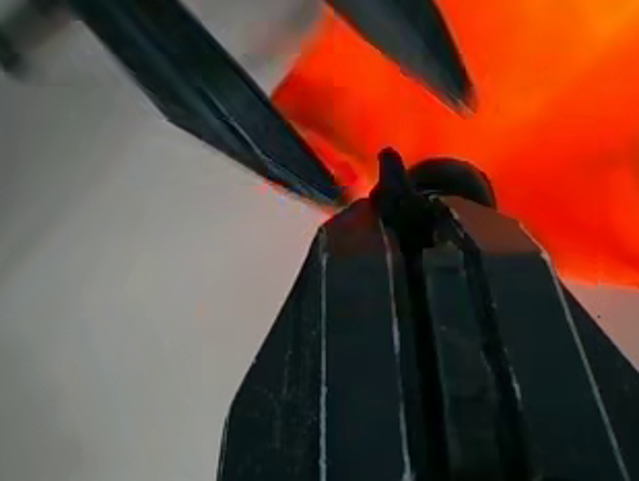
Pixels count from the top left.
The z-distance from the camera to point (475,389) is 65 millimetres.
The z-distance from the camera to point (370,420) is 62 millimetres.
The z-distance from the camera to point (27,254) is 288 millimetres.
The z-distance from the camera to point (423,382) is 68 millimetres.
